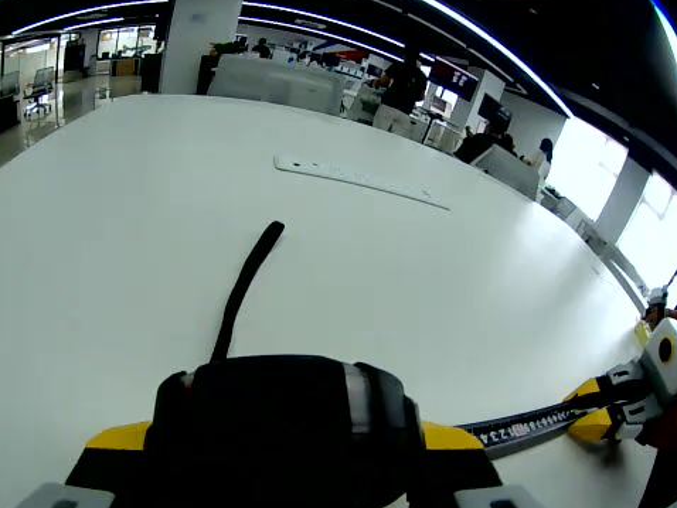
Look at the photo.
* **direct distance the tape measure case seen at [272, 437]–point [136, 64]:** 625cm.
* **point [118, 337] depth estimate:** 13cm.
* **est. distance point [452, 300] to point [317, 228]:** 15cm.
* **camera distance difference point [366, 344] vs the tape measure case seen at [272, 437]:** 14cm.
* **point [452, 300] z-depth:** 27cm.
